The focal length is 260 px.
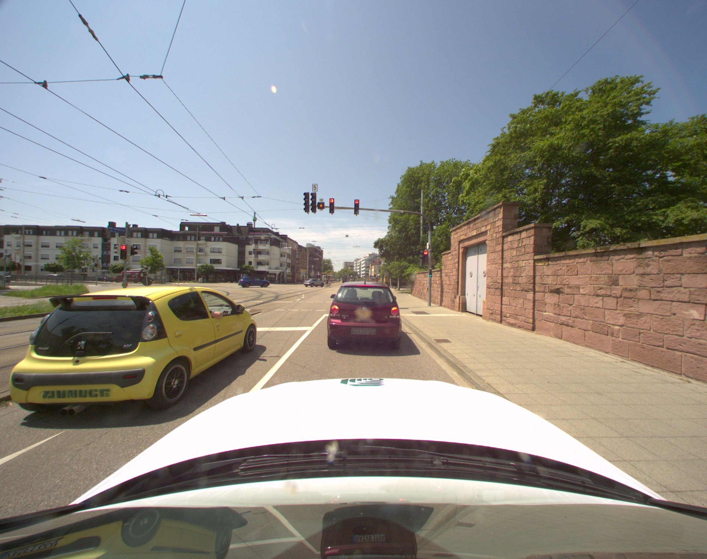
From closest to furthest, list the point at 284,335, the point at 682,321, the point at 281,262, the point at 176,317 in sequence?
1. the point at 176,317
2. the point at 682,321
3. the point at 284,335
4. the point at 281,262

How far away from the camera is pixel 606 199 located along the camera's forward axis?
14.4 meters

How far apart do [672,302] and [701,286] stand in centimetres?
43

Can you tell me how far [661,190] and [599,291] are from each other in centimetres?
1389

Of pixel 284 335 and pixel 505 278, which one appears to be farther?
pixel 505 278

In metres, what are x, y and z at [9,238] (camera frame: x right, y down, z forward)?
(-82.21, -9.05, 62.30)

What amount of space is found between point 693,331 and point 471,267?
7930 millimetres

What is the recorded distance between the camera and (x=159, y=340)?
122 inches

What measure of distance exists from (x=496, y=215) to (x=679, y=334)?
18.8 ft

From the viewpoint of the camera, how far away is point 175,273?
65493mm

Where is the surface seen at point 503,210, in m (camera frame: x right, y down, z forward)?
(4.65, -2.14, 8.47)

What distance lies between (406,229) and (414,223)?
357cm

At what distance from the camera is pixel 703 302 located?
11.6ft

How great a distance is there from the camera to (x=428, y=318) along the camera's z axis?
994 cm

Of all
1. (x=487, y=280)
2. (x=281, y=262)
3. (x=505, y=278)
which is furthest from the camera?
(x=281, y=262)

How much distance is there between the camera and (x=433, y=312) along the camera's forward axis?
11981mm

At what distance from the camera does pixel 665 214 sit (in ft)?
34.1

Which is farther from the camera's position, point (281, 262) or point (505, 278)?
point (281, 262)

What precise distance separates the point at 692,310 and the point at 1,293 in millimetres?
35159

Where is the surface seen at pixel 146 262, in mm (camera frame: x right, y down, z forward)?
(-42446, -3015, 52938)

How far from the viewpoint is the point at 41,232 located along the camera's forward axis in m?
62.3

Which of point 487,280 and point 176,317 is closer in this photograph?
point 176,317

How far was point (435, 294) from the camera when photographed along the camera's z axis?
53.4 feet
